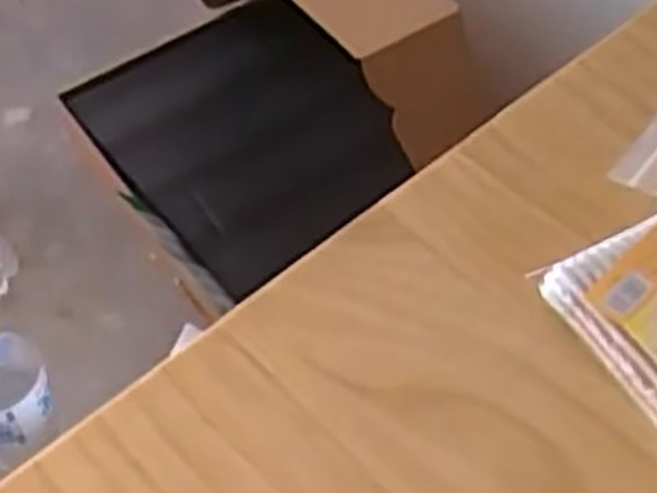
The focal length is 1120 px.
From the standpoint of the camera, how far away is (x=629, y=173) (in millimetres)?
345

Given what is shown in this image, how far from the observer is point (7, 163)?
3.580ft

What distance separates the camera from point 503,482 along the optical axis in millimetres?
292

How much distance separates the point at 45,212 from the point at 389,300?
768 millimetres

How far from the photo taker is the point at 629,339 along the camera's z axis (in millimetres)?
299

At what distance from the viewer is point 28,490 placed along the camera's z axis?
0.297 m

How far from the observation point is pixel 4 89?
115.4 centimetres

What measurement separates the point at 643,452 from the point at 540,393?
0.106 feet

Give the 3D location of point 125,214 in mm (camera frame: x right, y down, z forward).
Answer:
(-179, -28, 994)

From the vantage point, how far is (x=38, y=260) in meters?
0.990

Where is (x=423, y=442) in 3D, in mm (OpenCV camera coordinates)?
(26, 53, 299)

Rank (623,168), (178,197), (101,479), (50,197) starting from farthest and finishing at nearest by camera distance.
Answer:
1. (50,197)
2. (178,197)
3. (623,168)
4. (101,479)

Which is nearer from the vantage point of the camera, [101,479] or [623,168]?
[101,479]

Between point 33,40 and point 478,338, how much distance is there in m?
0.989

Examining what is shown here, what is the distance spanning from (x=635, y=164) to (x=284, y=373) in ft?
0.423

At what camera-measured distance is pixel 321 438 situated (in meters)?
0.302

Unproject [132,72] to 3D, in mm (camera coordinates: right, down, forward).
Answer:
(-177, -157, 1025)

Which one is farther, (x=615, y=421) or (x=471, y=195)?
(x=471, y=195)

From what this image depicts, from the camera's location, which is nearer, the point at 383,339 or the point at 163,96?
the point at 383,339

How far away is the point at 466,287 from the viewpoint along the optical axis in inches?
12.95

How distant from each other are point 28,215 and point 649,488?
2.789 feet

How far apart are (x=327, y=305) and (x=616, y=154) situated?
10.7 cm

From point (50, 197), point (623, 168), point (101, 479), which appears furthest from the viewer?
point (50, 197)
